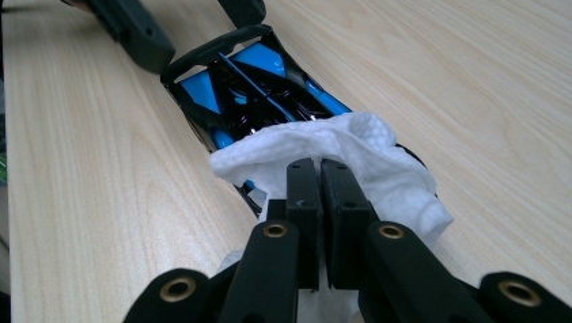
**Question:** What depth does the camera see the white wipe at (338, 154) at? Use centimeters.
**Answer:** Approximately 9.4 centimeters

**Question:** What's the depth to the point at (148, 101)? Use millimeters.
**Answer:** Approximately 188 millimeters

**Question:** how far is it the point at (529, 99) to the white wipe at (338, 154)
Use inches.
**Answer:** Approximately 5.8 inches

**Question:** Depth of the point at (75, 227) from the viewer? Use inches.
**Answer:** Approximately 5.6 inches

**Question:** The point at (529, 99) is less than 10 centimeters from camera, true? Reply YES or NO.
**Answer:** NO

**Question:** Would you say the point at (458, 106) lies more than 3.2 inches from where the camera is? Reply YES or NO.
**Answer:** YES

